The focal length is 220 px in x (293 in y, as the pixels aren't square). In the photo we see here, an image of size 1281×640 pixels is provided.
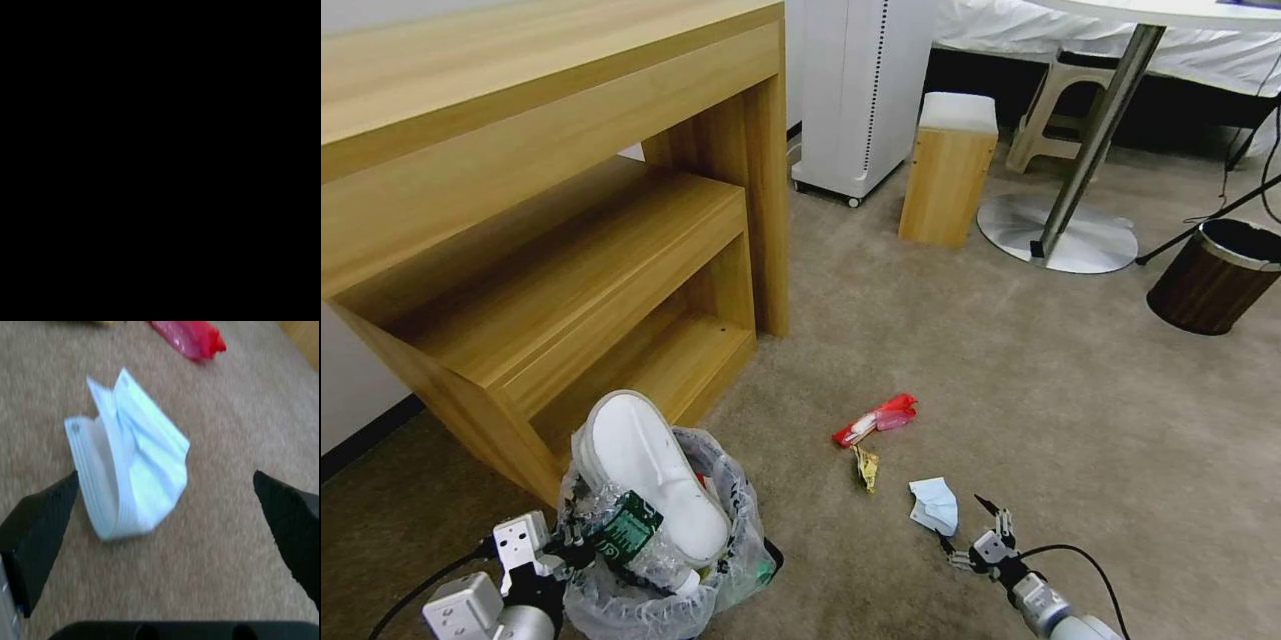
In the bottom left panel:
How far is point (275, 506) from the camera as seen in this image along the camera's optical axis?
0.108 meters

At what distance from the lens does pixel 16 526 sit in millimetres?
72

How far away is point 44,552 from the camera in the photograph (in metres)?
0.079

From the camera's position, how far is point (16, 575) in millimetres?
64

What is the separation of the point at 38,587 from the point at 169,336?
0.331m

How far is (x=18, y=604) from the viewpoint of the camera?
0.067 metres

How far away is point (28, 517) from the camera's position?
0.075 metres

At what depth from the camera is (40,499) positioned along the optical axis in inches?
3.34

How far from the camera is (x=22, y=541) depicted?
0.067m

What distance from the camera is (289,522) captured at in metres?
0.098

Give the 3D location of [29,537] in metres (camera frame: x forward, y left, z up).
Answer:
(0.070, 0.044, -0.015)

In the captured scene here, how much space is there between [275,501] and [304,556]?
0.077 feet

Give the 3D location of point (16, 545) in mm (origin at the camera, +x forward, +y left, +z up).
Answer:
(65, 45, -15)

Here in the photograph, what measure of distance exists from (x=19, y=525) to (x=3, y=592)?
19 mm

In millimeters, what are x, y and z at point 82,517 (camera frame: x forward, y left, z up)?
(162, 59, -21)
